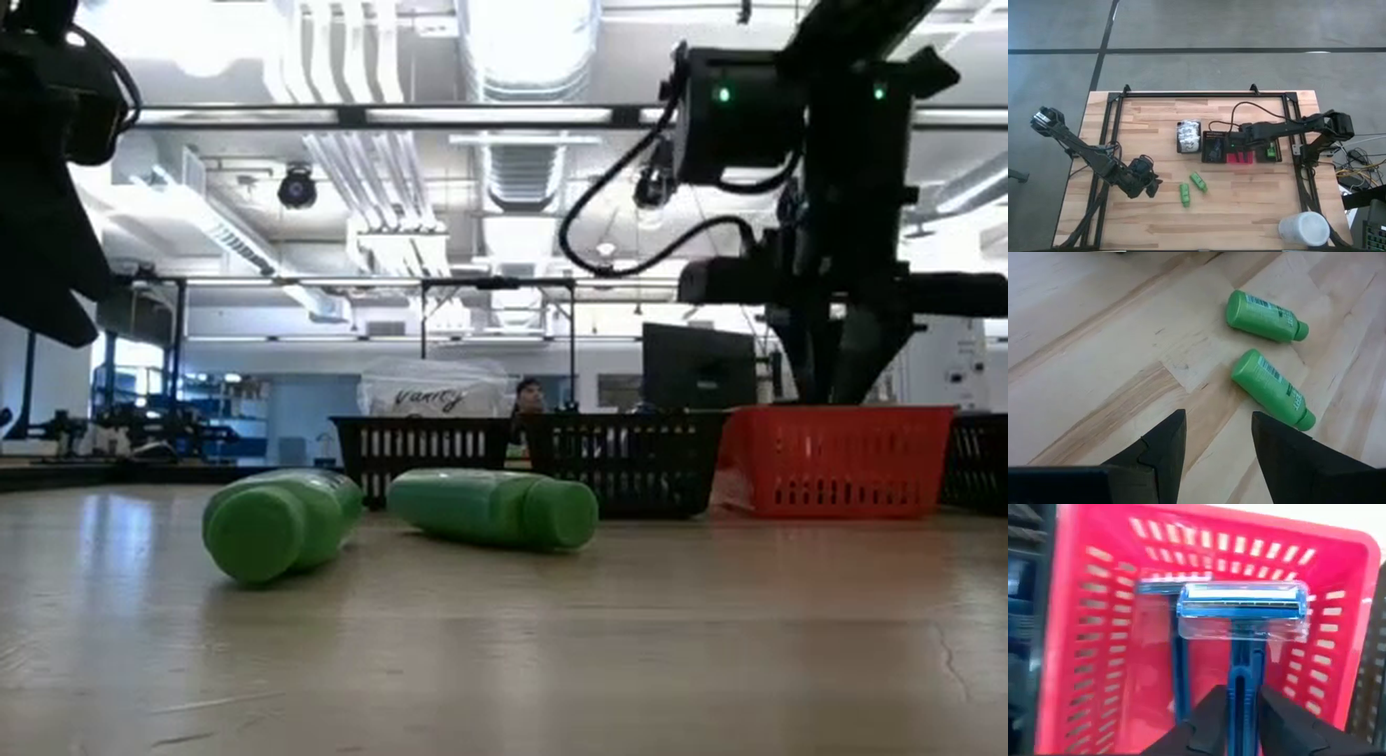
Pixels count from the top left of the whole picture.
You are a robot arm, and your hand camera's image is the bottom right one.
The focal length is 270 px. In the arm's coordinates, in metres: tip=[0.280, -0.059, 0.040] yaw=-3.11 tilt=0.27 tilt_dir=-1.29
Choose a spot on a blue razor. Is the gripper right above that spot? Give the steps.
Blue razor: pixel (1240, 672)
Where the gripper would land: (1246, 700)
Gap right in the picture ≈ -0.004 m
Gap up in the picture ≈ 0.012 m
Picture right, in the arm's axes = (cos(yaw), sin(yaw)) = (cos(-3.11), sin(-3.11)) = (-1.000, -0.032)
Picture up, in the arm's axes = (-sin(yaw), cos(yaw)) = (0.032, -1.000)
Move = gap right · picture right + gap up · picture up = -0.004 · (-1.000, -0.032) + 0.012 · (0.032, -1.000) = (0.004, -0.012) m
Target = tip + move = (0.280, -0.059) + (0.004, -0.012) = (0.284, -0.071) m
Distance to move = √(0.004² + (-0.012)²) = 0.013 m
Lined up (within 0.02 m)? 0.013 < 0.02, so yes
